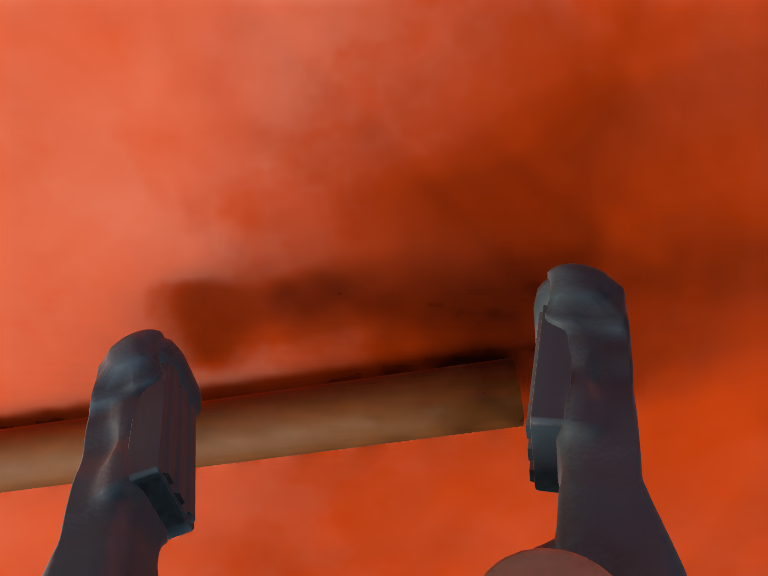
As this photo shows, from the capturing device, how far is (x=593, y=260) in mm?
125

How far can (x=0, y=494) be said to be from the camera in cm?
16.8

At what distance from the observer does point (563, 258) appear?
12.5 centimetres

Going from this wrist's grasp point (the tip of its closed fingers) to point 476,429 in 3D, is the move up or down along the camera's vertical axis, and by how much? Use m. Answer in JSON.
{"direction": "down", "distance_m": 0.022}

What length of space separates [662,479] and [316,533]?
0.10 metres

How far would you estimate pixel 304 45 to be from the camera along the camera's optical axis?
4.05 inches

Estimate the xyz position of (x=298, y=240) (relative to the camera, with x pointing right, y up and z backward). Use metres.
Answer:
(-0.019, 0.010, -0.124)

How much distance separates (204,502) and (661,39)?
16.4cm

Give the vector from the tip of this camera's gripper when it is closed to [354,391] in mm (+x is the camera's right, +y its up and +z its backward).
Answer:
(-2, -14, -12)

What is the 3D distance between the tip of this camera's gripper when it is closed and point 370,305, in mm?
12

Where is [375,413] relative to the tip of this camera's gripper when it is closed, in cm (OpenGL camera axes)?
(0.3, -1.8, -0.8)

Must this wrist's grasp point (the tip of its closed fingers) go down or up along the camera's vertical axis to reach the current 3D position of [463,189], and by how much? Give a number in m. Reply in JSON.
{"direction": "up", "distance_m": 0.031}

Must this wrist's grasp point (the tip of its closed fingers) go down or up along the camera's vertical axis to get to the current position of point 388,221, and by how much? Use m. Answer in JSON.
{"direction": "up", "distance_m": 0.025}

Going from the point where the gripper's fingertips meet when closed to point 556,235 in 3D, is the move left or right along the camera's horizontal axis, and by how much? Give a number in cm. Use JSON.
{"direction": "right", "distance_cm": 4.2}

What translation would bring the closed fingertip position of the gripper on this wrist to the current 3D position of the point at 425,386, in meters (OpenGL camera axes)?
(0.015, -0.012, -0.009)

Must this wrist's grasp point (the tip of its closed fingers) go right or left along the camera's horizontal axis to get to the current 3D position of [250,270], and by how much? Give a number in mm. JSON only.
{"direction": "left", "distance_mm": 25}

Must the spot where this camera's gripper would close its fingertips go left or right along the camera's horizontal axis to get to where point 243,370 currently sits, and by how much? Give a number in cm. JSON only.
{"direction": "left", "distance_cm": 3.0}

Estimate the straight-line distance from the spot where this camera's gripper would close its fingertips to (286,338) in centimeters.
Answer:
2.4

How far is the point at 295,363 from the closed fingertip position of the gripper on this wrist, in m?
0.03

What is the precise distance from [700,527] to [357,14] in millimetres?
173
